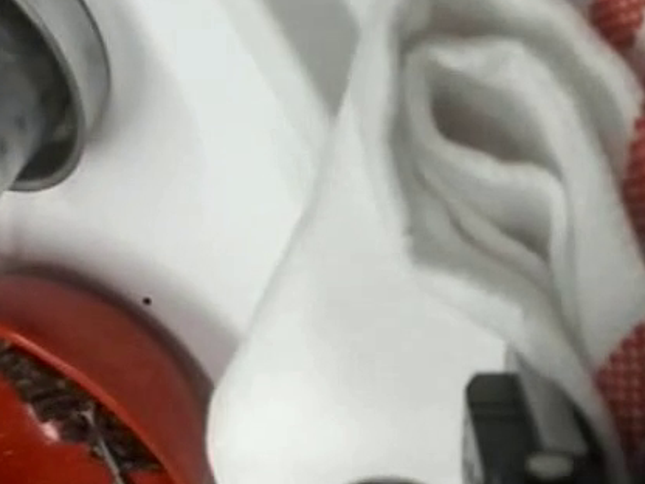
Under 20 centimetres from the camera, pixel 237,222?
No.
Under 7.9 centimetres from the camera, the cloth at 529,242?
No.
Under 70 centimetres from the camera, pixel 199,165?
Yes.
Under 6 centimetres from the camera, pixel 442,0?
No.
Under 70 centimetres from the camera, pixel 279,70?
Yes.
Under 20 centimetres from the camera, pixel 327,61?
No.
